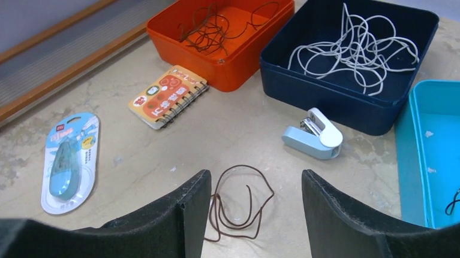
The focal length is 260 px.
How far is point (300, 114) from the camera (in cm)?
35.3
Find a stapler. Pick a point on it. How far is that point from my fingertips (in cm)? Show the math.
Where the fingertips would meet: at (255, 174), depth ≈ 15.0 cm
Stapler: at (316, 140), depth ≈ 29.9 cm
Forward = object depth - fingertip depth = 29.9 - 15.0 = 14.9 cm
Right of the fingertips ≈ 6.8 cm
Down from the fingertips ≈ -2.4 cm
Distance = √(forward² + right² + down²) = √(14.9² + 6.8² + (-2.4)²) = 16.6 cm
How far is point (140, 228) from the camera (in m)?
0.067
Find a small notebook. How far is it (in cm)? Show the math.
Position in the image: (159, 104)
Edges: (141, 119), (195, 74)
Apparent size = √((195 - 141)² + (119 - 74)²) = 70 px
True size ≈ 10.6 cm
Distance from the camera = focal length · true size / apparent size = 260 · 10.6 / 70 = 39.4 cm
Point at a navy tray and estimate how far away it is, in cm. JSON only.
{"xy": [367, 113], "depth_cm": 29.4}
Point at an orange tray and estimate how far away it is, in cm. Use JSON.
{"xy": [226, 66], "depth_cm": 35.2}
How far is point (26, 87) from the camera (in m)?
0.445
